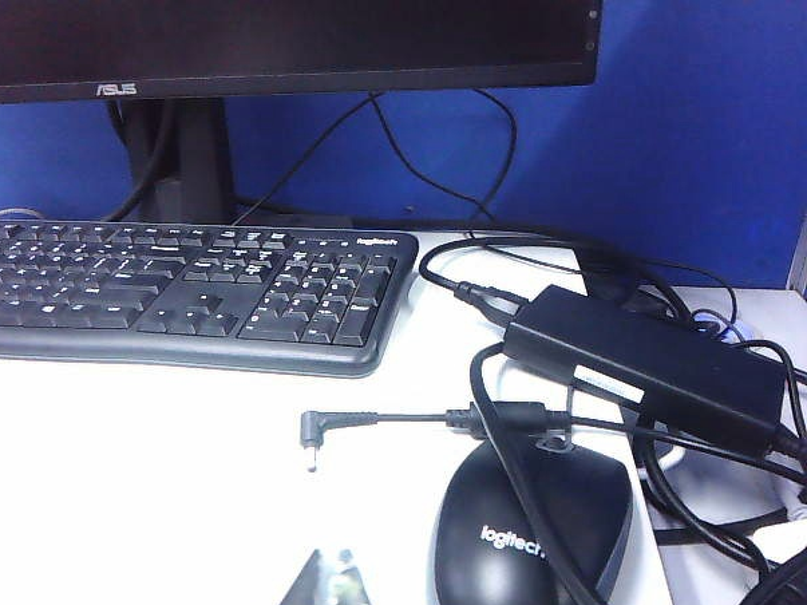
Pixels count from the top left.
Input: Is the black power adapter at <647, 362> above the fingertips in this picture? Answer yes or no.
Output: Yes.
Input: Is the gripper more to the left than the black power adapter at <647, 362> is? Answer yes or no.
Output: Yes
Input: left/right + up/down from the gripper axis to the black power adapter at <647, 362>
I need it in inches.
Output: Move 5.3 inches right and 3.8 inches down.
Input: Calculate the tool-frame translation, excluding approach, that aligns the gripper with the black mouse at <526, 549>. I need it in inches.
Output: Move 2.0 inches right and 3.2 inches down.
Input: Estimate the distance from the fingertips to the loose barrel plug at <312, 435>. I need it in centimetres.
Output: I estimate 19.1 centimetres.
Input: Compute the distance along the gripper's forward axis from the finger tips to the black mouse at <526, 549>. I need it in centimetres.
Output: About 6.5 centimetres.
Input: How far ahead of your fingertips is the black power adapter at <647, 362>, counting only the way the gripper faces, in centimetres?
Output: Roughly 19.0 centimetres.
